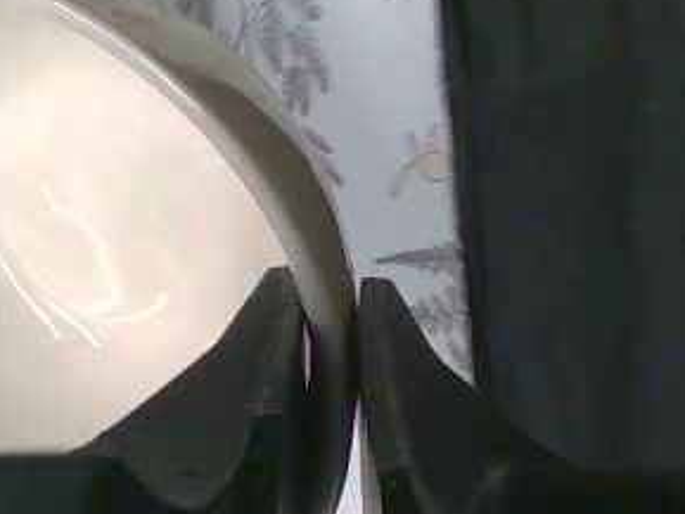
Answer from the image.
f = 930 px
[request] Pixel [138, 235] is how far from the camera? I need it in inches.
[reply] 7.5
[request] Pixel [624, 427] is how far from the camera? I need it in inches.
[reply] 11.1
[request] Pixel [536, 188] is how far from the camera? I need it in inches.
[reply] 9.8
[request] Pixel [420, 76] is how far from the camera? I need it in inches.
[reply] 9.1
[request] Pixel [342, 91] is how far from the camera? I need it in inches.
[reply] 9.1
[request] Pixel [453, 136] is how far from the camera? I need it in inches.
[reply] 9.4
